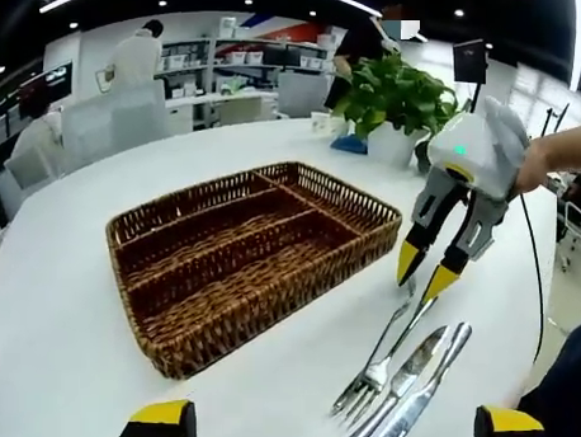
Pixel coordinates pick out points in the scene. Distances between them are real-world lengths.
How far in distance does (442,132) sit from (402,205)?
12.92 inches

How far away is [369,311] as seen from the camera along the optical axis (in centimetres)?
26.4

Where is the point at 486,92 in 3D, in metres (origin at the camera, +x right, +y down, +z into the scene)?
(3.313, -2.569, 3.541)

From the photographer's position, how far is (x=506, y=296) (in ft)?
0.940

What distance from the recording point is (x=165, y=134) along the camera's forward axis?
0.990m

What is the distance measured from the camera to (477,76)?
1.406 metres

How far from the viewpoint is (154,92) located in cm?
90.6

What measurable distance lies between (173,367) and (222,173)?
46.0 cm

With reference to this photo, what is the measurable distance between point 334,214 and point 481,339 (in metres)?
0.292

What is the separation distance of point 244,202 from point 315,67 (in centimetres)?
487.3

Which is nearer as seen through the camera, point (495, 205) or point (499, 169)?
point (499, 169)

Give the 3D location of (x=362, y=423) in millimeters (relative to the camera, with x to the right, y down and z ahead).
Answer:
(51, 158, 158)

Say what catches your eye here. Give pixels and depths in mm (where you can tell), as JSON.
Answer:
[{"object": "white table", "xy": [57, 367]}, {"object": "basket", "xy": [250, 257], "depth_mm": 307}]

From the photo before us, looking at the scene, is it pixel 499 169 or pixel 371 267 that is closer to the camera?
pixel 499 169

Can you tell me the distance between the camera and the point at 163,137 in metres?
0.988

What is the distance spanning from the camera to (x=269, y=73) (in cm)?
408.6

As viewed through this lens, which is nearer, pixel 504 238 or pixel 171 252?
pixel 171 252

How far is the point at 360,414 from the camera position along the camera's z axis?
6.52 inches
